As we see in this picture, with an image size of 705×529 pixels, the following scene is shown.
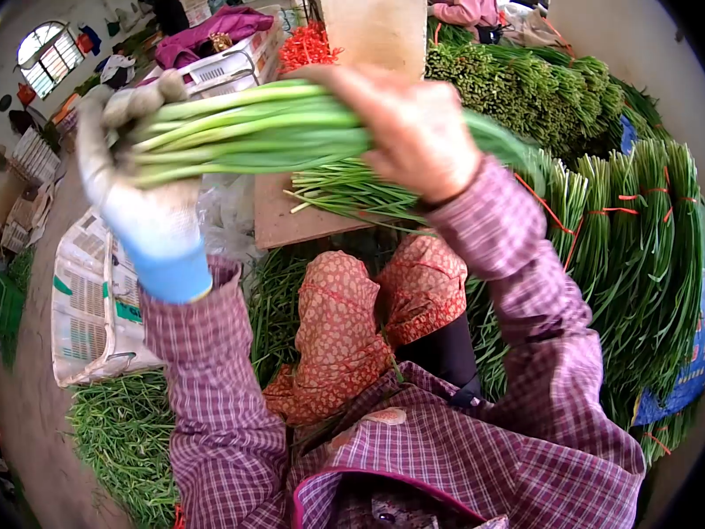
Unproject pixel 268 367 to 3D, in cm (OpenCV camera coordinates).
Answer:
(-21.8, 27.4, 65.6)

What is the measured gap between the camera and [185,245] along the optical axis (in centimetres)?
15.1

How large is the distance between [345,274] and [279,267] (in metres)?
0.456

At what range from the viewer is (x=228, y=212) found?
0.810 metres

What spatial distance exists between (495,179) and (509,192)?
0.060 feet

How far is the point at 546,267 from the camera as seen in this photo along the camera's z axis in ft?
0.684

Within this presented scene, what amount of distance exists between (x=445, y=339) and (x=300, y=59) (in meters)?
0.710

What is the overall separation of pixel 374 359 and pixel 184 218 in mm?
389

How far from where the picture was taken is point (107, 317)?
0.498 metres

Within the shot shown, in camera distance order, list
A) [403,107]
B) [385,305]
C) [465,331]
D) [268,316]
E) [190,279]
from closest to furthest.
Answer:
[403,107] → [190,279] → [465,331] → [385,305] → [268,316]

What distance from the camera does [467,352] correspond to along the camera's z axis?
46.0 cm

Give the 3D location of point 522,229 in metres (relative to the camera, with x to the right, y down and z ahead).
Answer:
(0.141, -0.027, 0.190)

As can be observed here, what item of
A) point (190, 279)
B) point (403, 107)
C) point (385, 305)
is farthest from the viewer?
point (385, 305)

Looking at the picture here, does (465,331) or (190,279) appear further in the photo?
(465,331)

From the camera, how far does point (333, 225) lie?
1.701 feet

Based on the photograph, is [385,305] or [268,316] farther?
[268,316]

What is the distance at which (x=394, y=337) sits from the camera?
52.6 cm

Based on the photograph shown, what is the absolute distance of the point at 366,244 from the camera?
2.872ft

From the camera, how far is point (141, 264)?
142mm

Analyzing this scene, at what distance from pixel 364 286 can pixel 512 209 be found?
0.319 m

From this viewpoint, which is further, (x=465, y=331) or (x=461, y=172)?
(x=465, y=331)

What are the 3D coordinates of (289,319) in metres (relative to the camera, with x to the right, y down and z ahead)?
(-0.169, 0.148, 0.707)

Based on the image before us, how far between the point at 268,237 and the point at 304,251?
1.188 ft
